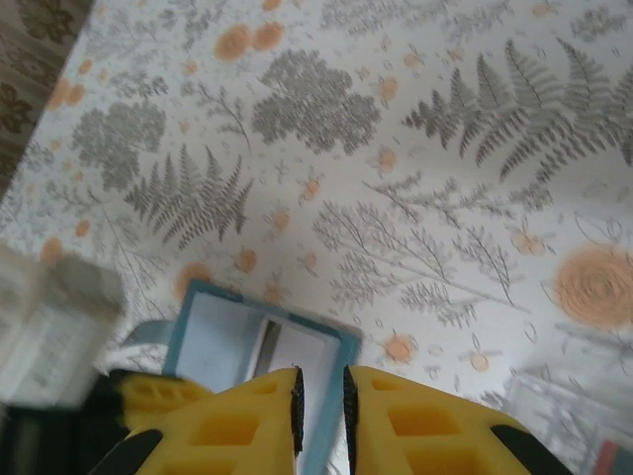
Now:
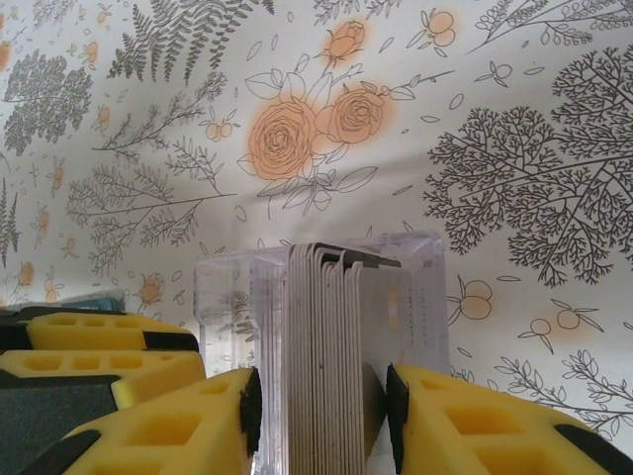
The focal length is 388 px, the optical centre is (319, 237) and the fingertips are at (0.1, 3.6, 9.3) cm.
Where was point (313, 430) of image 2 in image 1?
out of view
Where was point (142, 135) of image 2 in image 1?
[432, 201]
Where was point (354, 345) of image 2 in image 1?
out of view
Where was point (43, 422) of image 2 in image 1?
out of view
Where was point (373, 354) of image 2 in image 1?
out of view
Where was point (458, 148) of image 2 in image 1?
out of view
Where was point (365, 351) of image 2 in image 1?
out of view
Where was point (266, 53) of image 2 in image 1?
[608, 201]
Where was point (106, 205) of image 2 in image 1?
[366, 245]
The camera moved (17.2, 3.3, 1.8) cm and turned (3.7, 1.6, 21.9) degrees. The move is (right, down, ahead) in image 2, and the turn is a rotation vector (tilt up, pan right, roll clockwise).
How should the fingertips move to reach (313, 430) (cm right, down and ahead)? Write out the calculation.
Same point in image 1: out of view, so can't triangulate
Estimated depth ≈ 9.1 cm
Right of the camera = (x − centre x) × depth ÷ focal length = (313 − 319) × 9.1 ÷ 388 = -0.1 cm
Down from the camera = (y − centre y) × depth ÷ focal length = (430 − 237) × 9.1 ÷ 388 = 4.5 cm
Offset = (right, down, depth) − fingertips = (-0.1, 4.5, 9.1) − (0.1, 3.6, 9.3) = (-0.2, 0.9, -0.2) cm
If I closed now, would that point be between the fingertips? yes
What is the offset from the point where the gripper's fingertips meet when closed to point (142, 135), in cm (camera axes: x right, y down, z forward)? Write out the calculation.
Same point in image 1: (432, 201)
Lens distortion: small
Without the rotation = (432, 201) rotated by (-3.7, -1.6, -21.9) degrees = (403, 189)
Disparity in x = 403 − 142 = 261 px
Pixels from centre = 403 − 319 = 84 px
Depth = (focal length × move right − pixels from centre × move ahead) ÷ disparity = (388 × 17.2 − 84 × 1.8) ÷ 261 = (6673.6 − 151.2) ÷ 261 = 6522.4 ÷ 261 = 25.0 cm
Right of the camera = (x − centre x) × depth ÷ focal length = (142 − 319) × 25.0 ÷ 388 = -11.4 cm
Down from the camera = (y − centre y) × depth ÷ focal length = (135 − 237) × 25.0 ÷ 388 = -6.6 cm
Offset = (right, down, depth) − fingertips = (-11.4, -6.6, 25.0) − (0.1, 3.6, 9.3) = (-11.5, -10.2, 15.7) cm
If I closed now, would that point be between the fingertips? no
